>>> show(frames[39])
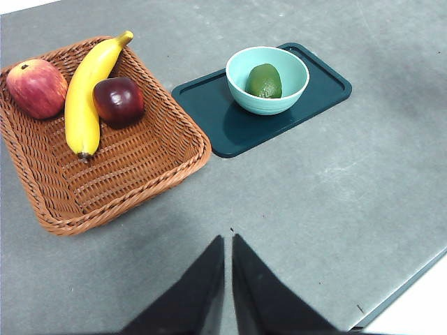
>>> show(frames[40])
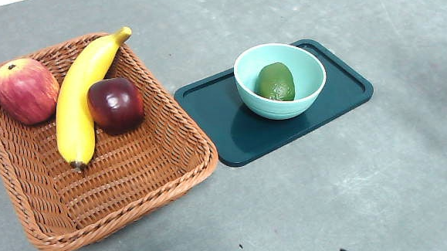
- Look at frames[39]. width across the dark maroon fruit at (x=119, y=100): 63 mm.
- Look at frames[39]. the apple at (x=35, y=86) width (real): 67 mm.
